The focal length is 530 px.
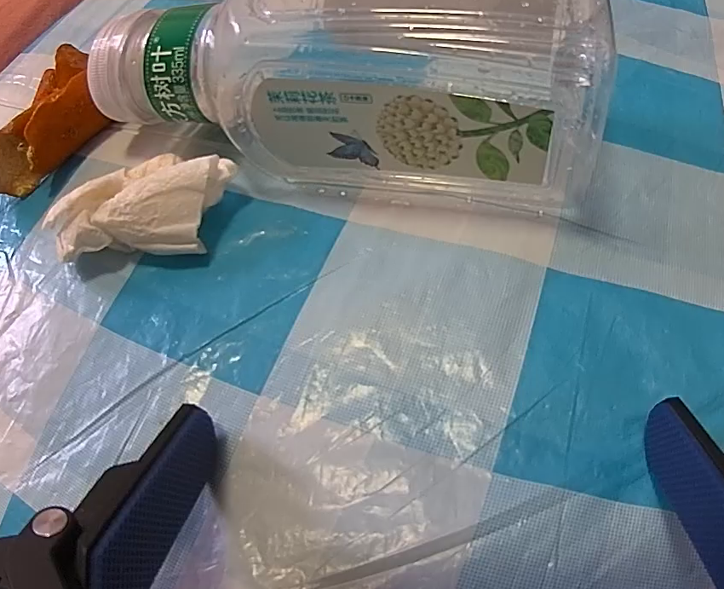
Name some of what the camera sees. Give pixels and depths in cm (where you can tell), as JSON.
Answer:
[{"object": "crumpled white tissue", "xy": [141, 204], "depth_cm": 13.3}, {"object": "empty clear plastic bottle", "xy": [397, 77]}, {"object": "blue-and-white checked table", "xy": [644, 332], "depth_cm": 11.3}]

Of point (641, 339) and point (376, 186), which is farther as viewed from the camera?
point (376, 186)

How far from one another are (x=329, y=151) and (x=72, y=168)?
4.27 inches

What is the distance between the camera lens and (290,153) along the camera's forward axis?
0.136 meters

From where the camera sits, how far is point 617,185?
137 millimetres

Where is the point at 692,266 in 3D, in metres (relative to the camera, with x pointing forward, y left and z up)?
(0.120, -0.088, 0.007)

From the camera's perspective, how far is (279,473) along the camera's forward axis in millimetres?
109

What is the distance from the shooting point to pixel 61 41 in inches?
8.78

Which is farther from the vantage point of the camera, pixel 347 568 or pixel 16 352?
pixel 16 352

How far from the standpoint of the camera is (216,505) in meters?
0.107

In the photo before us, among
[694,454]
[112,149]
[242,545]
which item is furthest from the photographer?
[112,149]

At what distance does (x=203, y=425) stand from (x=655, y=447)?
0.318ft

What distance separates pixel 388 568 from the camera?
0.096 m

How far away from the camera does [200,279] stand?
0.138 m

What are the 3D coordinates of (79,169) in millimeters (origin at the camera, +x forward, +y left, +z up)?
(170, 106, 44)

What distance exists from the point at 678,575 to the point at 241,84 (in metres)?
0.151

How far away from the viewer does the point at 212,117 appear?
0.473ft

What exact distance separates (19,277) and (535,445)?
0.530 ft
